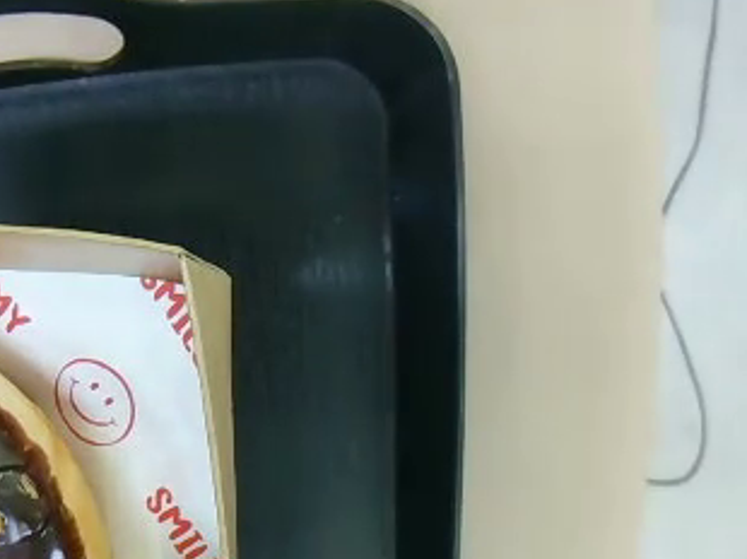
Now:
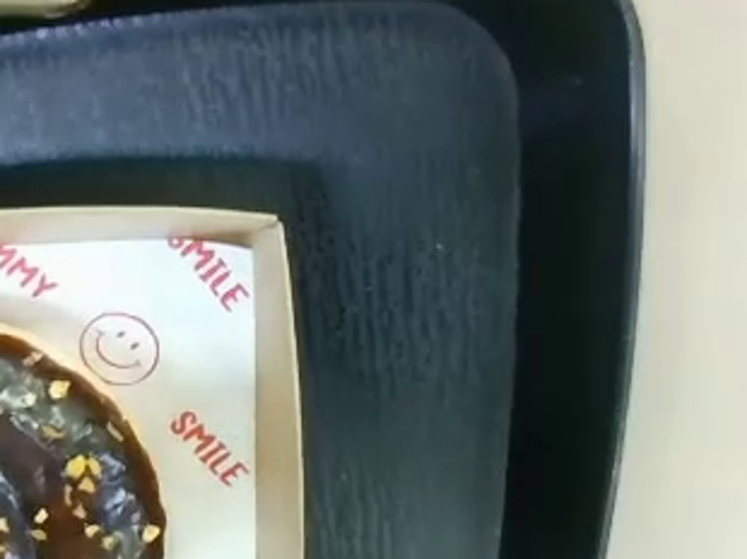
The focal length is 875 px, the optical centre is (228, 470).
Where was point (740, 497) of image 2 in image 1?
[586, 409]
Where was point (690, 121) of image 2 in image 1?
[515, 132]
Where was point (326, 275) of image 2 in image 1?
[267, 242]
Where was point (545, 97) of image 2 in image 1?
[407, 118]
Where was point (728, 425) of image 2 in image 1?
[567, 350]
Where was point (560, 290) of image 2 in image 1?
[423, 245]
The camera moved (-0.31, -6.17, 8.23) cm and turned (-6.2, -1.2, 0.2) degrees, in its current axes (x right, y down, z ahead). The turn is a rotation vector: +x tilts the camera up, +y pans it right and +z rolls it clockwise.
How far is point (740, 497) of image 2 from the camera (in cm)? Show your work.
Match in image 1: (586, 409)
Lens distortion: too large to triangulate
Depth by eye ≈ 20.8 cm
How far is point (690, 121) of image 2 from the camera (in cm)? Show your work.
Match in image 1: (515, 132)
Lens distortion: too large to triangulate
Depth by eye ≈ 16.4 cm
